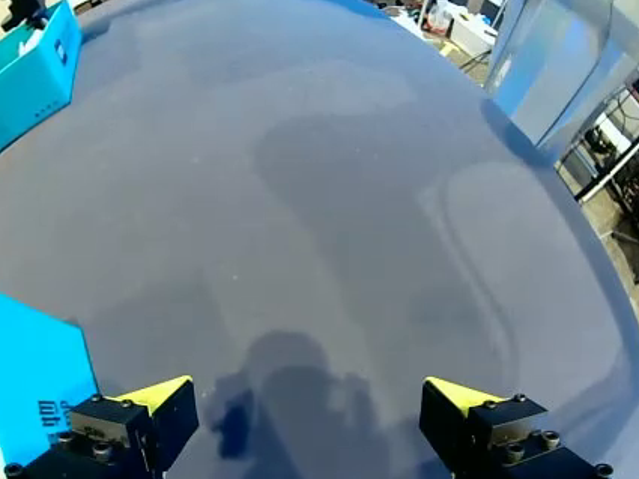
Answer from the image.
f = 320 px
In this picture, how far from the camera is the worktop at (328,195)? The camera is 32.3 cm from the worktop at (328,195).
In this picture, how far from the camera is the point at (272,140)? The camera is 35.3 cm from the point at (272,140).
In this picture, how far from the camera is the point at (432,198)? The camera is 33.3 cm from the point at (432,198).
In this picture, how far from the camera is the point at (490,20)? The camera is 182.3 cm from the point at (490,20).
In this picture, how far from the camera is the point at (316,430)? The camera is 22.4 cm from the point at (316,430).
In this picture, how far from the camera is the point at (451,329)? The camera is 26.9 cm from the point at (451,329).
